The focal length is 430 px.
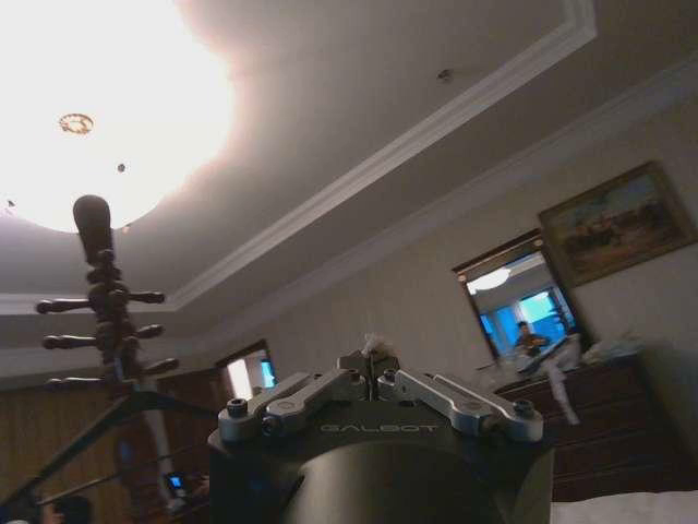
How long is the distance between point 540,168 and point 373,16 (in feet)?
6.701

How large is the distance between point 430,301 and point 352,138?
170.0 centimetres

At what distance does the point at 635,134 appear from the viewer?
9.748 ft

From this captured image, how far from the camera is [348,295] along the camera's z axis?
424.9 centimetres

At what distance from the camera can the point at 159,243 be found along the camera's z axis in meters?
3.198

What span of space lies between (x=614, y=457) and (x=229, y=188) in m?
2.882

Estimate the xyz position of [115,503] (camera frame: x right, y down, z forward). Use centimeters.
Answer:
(-246.2, 255.5, 451.1)

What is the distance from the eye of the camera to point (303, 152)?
2662 mm

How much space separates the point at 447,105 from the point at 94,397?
482.6cm

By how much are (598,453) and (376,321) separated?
202.7cm

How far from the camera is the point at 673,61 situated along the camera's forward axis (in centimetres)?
278.9

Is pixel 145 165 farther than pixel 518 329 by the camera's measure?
No

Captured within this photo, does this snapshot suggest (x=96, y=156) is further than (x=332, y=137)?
No

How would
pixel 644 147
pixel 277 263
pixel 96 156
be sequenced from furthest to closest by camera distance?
pixel 277 263
pixel 644 147
pixel 96 156

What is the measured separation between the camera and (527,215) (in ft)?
10.960

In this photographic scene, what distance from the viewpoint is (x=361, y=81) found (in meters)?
2.226

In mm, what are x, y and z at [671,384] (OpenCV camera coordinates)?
(2129, 782, 2760)

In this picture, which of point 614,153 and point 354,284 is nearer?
point 614,153

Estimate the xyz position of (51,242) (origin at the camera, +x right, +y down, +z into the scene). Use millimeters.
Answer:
(-1903, -144, 2737)

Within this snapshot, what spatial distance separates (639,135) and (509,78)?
1206 mm

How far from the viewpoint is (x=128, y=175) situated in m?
1.791

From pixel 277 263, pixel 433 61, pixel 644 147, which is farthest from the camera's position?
pixel 277 263

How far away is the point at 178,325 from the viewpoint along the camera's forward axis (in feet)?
15.339
